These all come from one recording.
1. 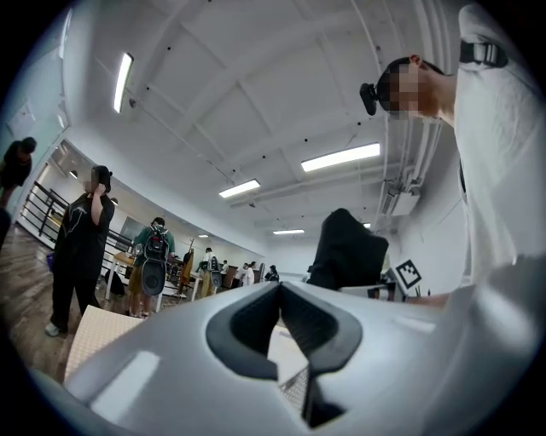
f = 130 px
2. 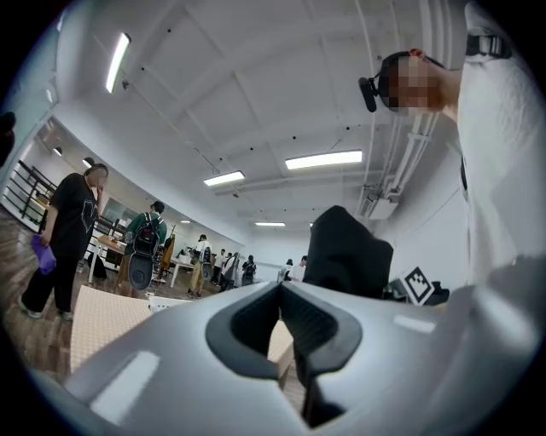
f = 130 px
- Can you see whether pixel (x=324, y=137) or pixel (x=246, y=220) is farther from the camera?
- Pixel (x=246, y=220)
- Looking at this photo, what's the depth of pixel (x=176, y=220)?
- About 19.4 feet
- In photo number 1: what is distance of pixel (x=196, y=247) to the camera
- About 19.6 feet
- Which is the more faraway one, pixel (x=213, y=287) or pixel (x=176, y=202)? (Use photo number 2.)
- Pixel (x=213, y=287)
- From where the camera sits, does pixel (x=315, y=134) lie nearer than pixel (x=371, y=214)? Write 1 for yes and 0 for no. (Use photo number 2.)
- 1
